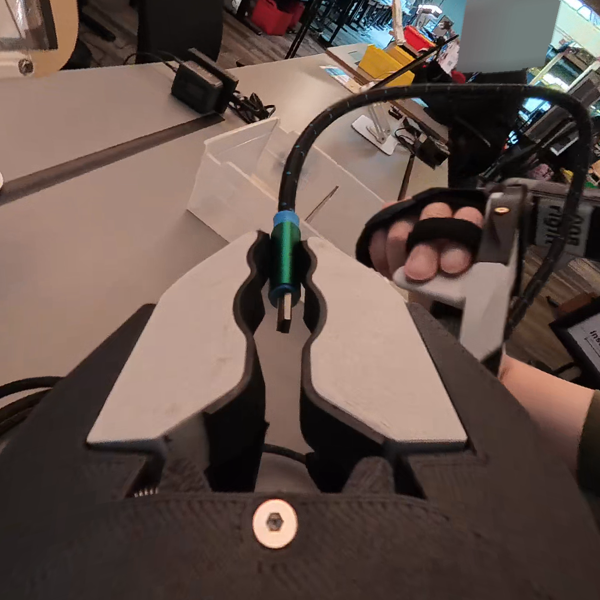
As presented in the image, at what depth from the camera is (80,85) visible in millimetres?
508

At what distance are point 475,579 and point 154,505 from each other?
0.042 metres

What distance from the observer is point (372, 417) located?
7.0cm

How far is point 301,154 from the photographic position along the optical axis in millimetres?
144

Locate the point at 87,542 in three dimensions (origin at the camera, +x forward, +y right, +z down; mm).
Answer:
(50, -28, 31)

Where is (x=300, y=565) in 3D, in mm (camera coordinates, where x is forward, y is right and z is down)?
(50, 0, 32)

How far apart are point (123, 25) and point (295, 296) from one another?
119.81 inches

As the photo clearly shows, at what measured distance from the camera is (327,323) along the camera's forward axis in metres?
0.089

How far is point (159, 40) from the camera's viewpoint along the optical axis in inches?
32.10

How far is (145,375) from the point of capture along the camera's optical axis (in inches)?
3.01

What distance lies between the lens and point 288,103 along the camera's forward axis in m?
0.999

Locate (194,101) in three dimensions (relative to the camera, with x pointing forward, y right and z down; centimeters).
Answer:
(63.4, -19.3, -36.2)

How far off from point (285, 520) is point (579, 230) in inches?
10.83

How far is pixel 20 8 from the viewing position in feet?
0.819

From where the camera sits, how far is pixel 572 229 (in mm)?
247

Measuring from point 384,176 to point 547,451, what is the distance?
1.087 m

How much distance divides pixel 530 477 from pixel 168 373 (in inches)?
2.59
